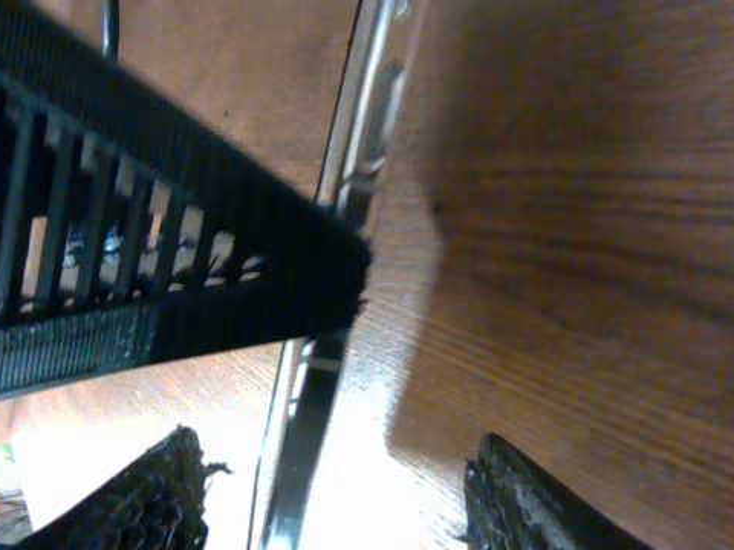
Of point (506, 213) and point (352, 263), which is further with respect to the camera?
point (506, 213)

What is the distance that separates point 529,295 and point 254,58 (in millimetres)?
190

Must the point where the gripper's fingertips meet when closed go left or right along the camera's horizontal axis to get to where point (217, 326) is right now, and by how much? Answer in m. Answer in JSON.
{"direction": "left", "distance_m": 0.017}

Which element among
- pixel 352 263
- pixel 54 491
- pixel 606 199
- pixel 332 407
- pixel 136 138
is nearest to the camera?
pixel 136 138

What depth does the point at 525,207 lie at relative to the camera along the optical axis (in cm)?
13.2

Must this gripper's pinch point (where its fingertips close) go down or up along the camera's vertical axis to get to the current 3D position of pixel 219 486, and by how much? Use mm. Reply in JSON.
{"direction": "down", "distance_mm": 66}

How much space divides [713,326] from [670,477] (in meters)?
0.032

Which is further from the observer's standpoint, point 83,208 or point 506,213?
point 506,213

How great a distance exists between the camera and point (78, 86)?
58 mm

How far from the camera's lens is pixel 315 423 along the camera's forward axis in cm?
18.5

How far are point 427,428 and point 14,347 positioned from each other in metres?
0.113

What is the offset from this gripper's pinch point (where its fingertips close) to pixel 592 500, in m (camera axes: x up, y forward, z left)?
(-0.016, 0.019, -0.056)

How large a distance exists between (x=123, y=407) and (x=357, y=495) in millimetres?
237

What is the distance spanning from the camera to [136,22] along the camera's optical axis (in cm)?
40.1

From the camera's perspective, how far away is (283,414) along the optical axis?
0.199 metres

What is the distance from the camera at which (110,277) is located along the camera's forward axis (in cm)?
6.9

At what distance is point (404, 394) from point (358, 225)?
62 mm

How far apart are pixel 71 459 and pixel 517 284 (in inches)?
17.34

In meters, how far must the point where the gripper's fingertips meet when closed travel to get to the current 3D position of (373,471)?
0.073

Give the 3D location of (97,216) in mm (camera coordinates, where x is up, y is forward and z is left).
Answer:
(8, 67, 38)

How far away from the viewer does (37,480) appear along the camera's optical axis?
0.497 metres

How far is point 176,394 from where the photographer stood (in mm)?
273

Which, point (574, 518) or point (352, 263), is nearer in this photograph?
point (574, 518)

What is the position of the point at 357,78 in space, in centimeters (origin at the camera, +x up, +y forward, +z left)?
(7.4, 18.6, 0.4)

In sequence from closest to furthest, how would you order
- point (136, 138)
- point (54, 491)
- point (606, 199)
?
point (136, 138) → point (606, 199) → point (54, 491)

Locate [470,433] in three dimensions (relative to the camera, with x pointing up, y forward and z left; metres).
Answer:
(-0.043, 0.138, -0.028)

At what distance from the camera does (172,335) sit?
2.80 inches
